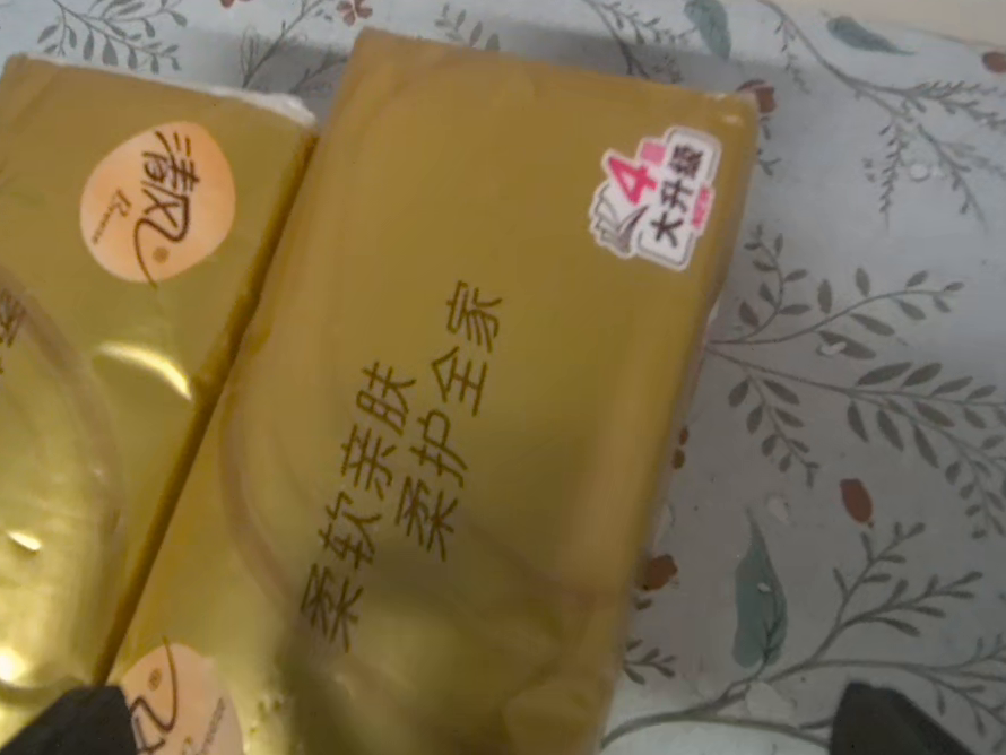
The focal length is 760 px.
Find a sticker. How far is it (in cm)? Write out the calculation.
Position in the image: (162, 184)
Edge pixels: (88, 247), (227, 160)
Size in the image = √((227 - 88)² + (247 - 160)²) = 164 px
Physical size ≈ 3.2 cm
Distance from the camera = focal length · physical size / size in the image = 760 · 3.2 / 164 = 14.8 cm
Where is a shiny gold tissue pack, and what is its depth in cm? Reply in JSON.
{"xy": [357, 641], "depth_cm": 11.9}
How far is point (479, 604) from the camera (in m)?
0.12
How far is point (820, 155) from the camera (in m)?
0.21
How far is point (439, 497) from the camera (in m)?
0.12
